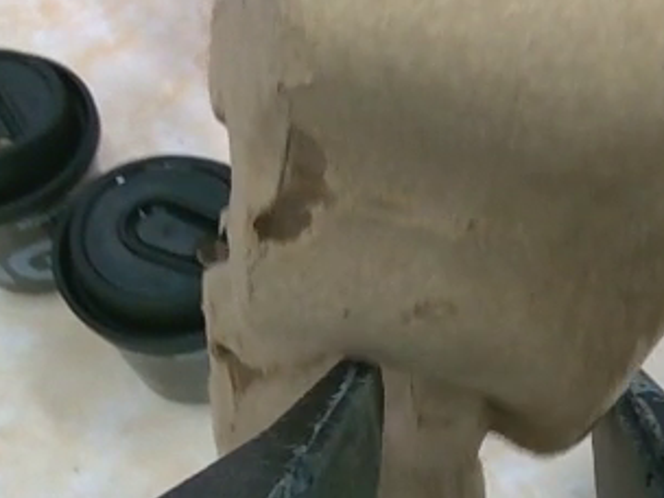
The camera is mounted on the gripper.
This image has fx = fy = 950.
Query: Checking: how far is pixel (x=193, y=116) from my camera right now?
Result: Approximately 55.0 centimeters.
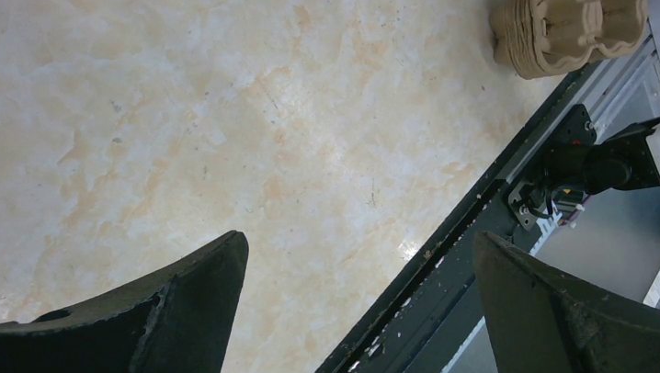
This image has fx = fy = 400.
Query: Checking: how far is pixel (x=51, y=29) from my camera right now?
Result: Approximately 29.2 centimeters.
